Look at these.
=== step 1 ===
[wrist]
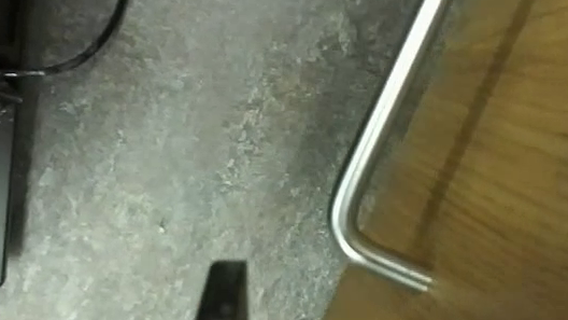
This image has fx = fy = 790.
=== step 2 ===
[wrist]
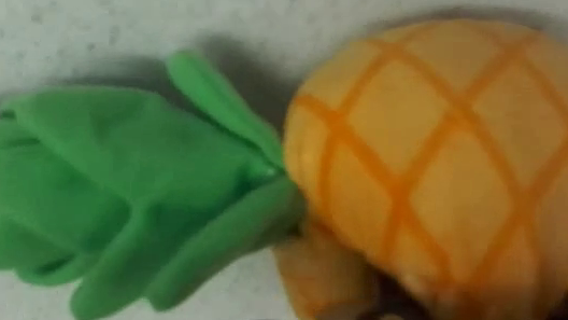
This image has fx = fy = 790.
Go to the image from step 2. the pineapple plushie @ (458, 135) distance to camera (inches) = 6
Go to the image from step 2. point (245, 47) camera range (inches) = 7
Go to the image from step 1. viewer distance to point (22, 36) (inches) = 34
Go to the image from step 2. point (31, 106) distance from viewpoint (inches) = 7
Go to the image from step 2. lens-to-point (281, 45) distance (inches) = 7
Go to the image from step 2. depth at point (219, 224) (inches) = 6
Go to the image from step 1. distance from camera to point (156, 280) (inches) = 38
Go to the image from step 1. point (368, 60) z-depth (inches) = 38
